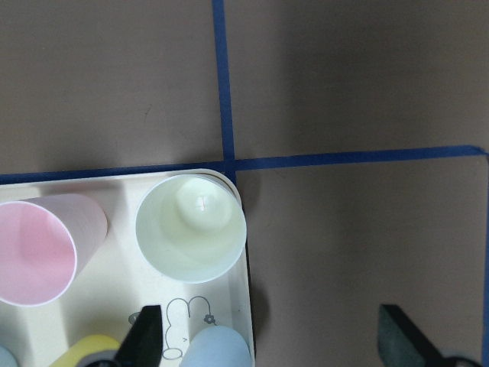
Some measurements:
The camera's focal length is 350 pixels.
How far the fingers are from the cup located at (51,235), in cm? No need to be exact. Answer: Around 23 centimeters, I'd say.
